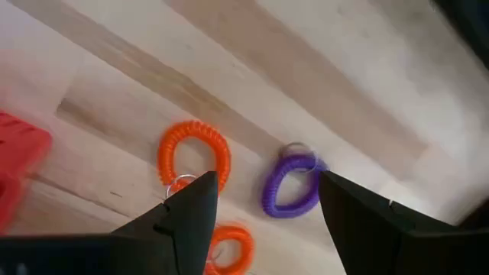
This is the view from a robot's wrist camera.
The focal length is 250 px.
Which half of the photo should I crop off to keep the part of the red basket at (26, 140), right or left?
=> right
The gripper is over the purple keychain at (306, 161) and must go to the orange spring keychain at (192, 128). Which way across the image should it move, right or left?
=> left
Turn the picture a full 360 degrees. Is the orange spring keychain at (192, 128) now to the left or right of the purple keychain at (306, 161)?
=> left
